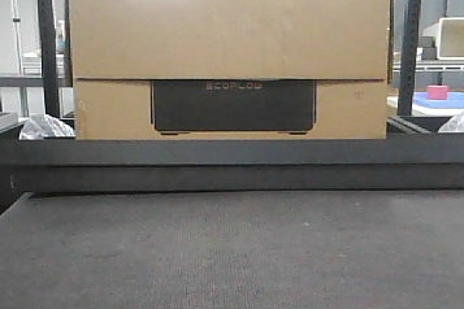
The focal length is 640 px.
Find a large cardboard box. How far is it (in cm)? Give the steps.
Location: (229, 61)
Edge pixels: (72, 63), (387, 63)
Size in the image = 387 - 72 = 315 px
Physical size ~ 50.5 cm
Depth = focal length * physical size / size in the image = 640 * 50.5 / 315 = 102.6 cm
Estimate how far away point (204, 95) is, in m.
1.039
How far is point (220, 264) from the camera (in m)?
0.658
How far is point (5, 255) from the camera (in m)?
0.695
